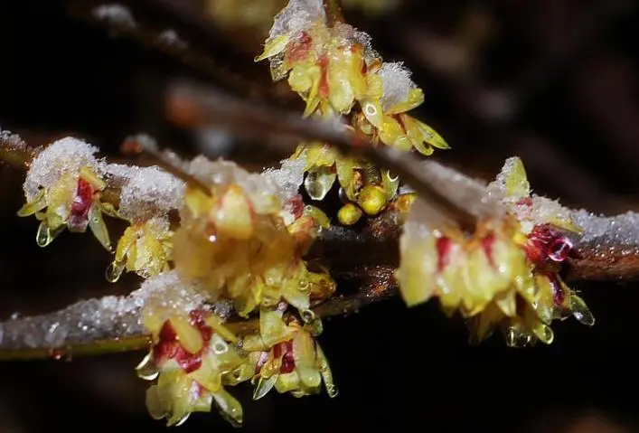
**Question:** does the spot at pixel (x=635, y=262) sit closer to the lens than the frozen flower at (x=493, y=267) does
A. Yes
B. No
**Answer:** B

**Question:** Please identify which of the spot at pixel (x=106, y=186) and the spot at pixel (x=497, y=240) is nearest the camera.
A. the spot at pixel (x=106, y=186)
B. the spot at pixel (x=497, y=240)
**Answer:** B

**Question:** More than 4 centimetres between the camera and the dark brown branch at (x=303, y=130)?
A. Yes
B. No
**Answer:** A

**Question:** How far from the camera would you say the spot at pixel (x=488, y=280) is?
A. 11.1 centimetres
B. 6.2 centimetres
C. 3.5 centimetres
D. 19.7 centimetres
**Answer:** A

